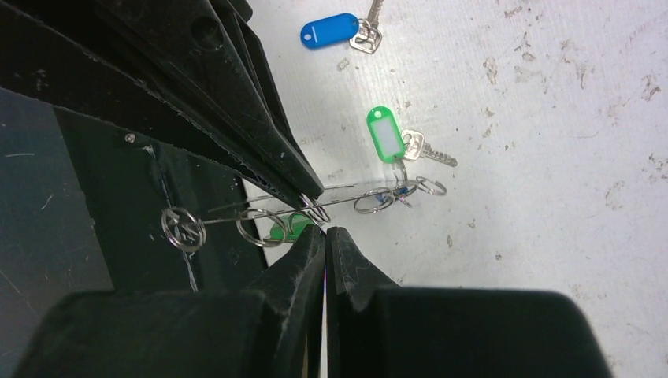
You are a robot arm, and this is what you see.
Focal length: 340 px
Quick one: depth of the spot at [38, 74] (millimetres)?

77 millimetres.

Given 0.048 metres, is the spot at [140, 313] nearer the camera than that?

Yep.

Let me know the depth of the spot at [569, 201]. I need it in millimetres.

290 millimetres.

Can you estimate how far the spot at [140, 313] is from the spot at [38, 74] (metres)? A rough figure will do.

0.08 metres.

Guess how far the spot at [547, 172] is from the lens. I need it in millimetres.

288 millimetres.

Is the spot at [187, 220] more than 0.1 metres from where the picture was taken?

Yep.

